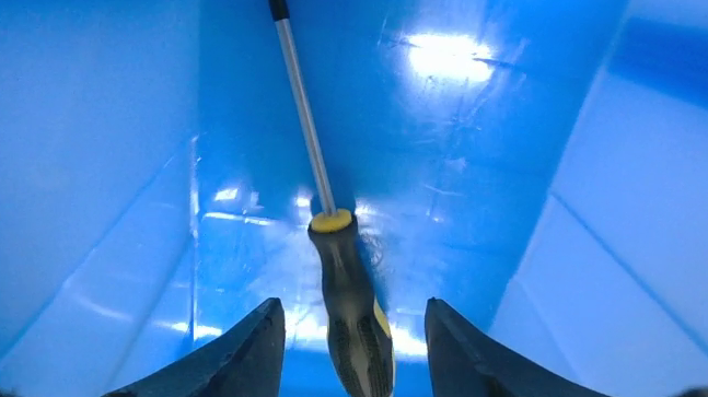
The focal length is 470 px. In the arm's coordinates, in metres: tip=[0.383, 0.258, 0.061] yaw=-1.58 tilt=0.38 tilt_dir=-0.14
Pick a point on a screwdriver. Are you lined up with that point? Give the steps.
Screwdriver: at (347, 291)
Going straight down, the gripper lands at: (353, 262)
Gap right in the picture ≈ -0.002 m
Gap up in the picture ≈ -0.010 m
Picture right, in the arm's axes = (cos(yaw), sin(yaw)) = (cos(-1.58), sin(-1.58)) = (-0.009, -1.000)
Picture up, in the arm's axes = (-sin(yaw), cos(yaw)) = (1.000, -0.009)
Move = gap right · picture right + gap up · picture up = -0.002 · (-0.009, -1.000) + (-0.010) · (1.000, -0.009) = (-0.010, 0.002) m
Target = tip + move = (0.383, 0.258) + (-0.010, 0.002) = (0.373, 0.260) m
Length of the move = √((-0.010)² + 0.002²) = 0.010 m
Lined up (within 0.02 m)? 0.010 < 0.02, so yes
